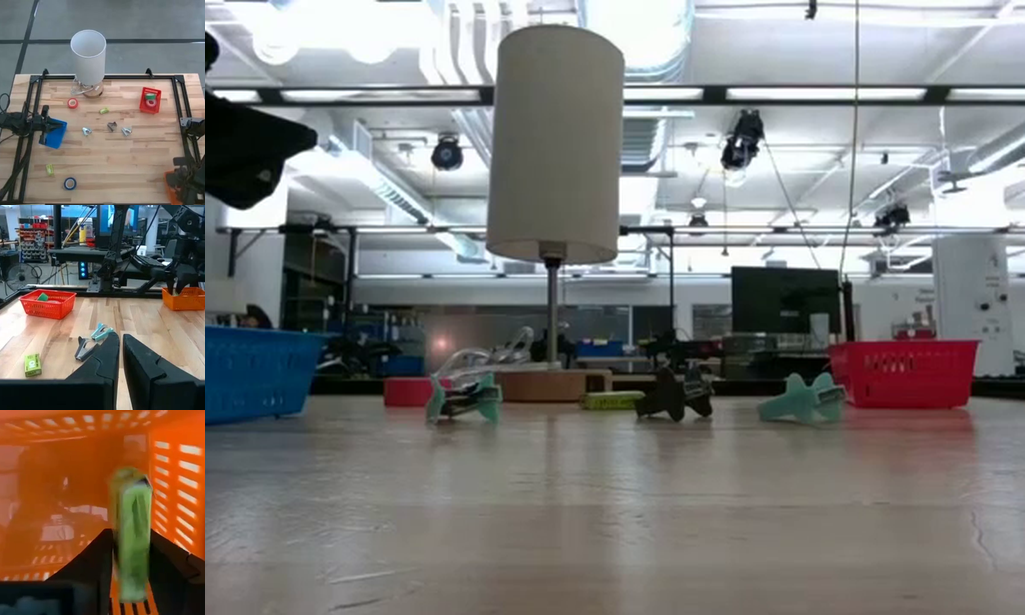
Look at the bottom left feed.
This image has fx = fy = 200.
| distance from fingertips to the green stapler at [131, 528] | 0.03 m |
